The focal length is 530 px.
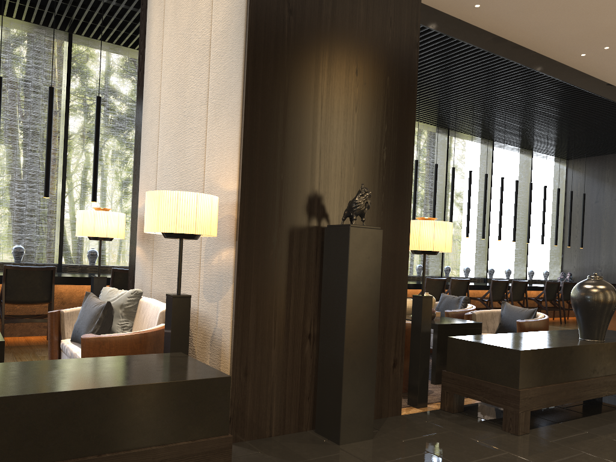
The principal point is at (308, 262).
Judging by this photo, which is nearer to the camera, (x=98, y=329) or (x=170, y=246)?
(x=98, y=329)

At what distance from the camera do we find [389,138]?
3.42 m

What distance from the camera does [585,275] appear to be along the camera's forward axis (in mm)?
13367

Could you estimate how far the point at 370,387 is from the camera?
3016 mm

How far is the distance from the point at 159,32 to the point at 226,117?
1.66 metres

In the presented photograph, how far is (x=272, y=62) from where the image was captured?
2.93 metres

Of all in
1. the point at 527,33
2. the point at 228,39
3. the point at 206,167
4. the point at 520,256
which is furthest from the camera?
the point at 520,256

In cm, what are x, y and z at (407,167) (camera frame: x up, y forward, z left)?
(63, 352, -66)

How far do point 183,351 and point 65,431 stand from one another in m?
0.98

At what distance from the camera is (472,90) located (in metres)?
8.78

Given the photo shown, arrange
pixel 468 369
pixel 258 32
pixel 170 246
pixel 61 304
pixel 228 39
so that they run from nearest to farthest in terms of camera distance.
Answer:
pixel 258 32 → pixel 228 39 → pixel 468 369 → pixel 170 246 → pixel 61 304

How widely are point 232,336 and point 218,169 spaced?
100 cm

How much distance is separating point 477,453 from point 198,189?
7.47 ft

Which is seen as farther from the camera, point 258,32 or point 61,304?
point 61,304

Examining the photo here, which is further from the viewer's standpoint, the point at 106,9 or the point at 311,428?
the point at 106,9

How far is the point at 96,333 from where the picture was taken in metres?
3.49

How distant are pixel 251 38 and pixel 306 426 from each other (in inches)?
86.6

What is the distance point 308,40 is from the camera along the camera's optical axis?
10.0 feet

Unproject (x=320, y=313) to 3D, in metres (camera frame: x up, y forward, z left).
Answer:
(-0.30, 3.10, -0.08)

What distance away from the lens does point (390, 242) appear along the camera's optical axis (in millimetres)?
3453

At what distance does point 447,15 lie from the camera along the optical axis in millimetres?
6696

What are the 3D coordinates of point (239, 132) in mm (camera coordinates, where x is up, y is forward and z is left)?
(720, 2952, 382)

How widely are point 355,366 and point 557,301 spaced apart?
30.0ft
